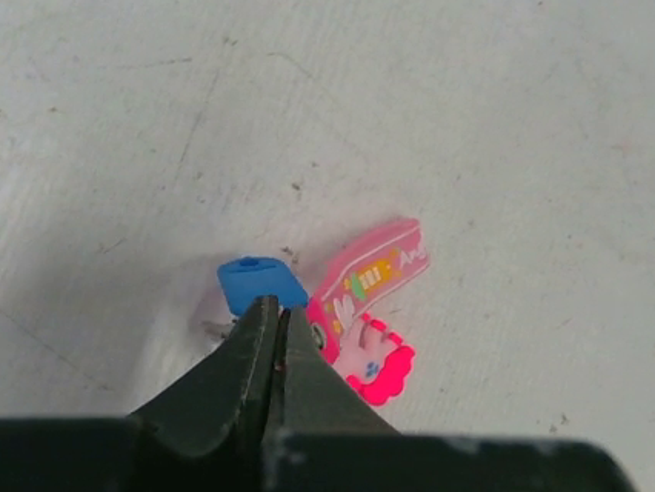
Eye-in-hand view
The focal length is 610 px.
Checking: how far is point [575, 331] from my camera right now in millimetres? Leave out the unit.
277
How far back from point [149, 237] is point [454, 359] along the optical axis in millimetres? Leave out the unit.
51
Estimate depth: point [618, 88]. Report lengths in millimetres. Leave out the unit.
291
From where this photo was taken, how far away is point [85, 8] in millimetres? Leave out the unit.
190
